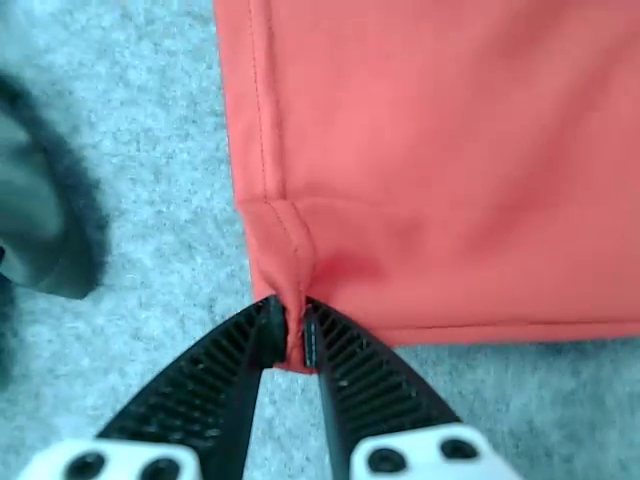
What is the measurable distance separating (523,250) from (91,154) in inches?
5.97

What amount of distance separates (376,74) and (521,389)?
12.1 cm

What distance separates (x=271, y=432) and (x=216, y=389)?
0.080 m

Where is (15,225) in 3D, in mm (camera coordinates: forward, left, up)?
(137, 88, 3)

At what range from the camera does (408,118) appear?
151 millimetres

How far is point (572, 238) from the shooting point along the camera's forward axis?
145mm

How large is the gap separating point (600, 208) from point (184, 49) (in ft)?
0.493

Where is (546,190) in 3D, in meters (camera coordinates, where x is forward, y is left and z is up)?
(0.147, -0.077, 0.014)

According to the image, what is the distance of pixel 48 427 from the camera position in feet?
0.539

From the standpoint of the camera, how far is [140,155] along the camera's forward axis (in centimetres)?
16.4

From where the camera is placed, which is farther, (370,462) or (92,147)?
(92,147)

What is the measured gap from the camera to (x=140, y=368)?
0.163 meters

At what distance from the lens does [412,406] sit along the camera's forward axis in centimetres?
8.7

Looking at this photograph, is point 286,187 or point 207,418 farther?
point 286,187

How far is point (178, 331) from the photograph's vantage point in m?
0.163

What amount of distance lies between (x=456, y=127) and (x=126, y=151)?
115 mm

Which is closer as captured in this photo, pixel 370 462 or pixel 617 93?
pixel 370 462

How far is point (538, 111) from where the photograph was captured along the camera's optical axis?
0.148m

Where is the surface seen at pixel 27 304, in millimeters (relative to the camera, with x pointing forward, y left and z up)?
(165, 101, -25)

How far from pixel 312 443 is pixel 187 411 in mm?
89

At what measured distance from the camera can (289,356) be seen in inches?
4.97
